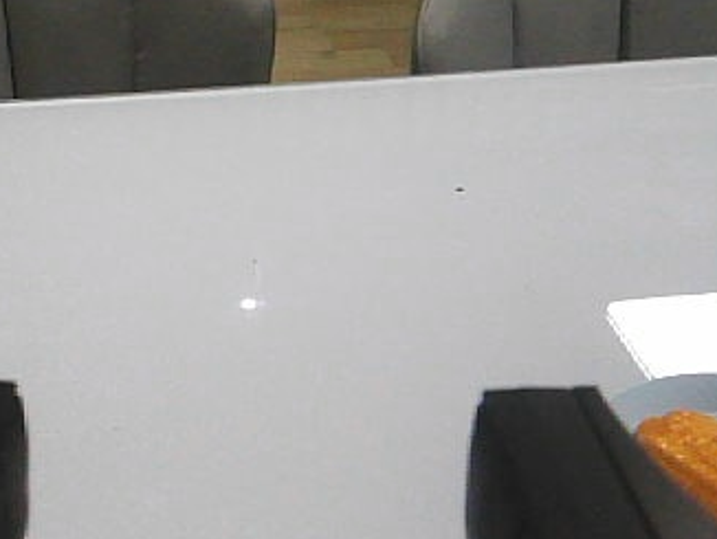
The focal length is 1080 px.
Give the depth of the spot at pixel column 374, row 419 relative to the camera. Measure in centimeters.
Approximately 54.6 cm
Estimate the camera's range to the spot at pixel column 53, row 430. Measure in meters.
Approximately 0.525 m
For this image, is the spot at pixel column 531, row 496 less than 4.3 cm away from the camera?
No
